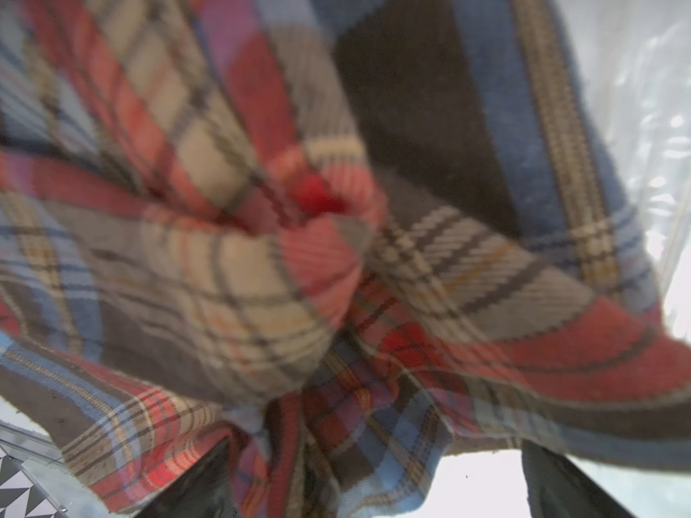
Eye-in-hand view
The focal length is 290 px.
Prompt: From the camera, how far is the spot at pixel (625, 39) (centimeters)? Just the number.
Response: 5

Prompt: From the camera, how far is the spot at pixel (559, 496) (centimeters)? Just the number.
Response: 7

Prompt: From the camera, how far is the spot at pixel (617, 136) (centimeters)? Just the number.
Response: 6

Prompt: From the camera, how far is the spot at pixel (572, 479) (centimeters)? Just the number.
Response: 7

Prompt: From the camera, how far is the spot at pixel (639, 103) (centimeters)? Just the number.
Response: 6

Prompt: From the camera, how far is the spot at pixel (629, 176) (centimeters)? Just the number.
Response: 6

